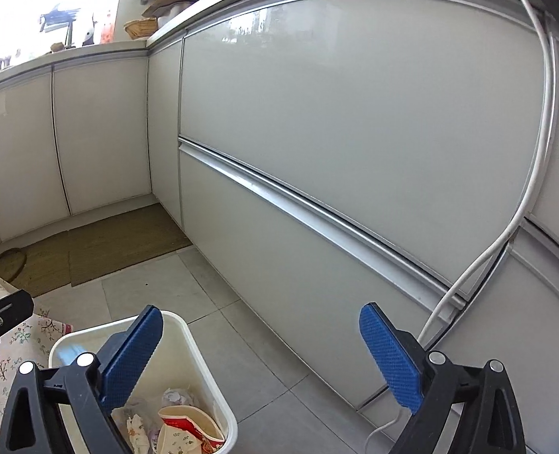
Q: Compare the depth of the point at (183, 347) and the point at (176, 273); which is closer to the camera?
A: the point at (183, 347)
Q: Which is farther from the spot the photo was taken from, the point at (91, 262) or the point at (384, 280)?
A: the point at (91, 262)
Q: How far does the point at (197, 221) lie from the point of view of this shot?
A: 654 mm
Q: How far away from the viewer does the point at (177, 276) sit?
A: 714 mm
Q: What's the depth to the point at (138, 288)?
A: 636 mm
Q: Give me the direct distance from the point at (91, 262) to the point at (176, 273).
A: 341 mm
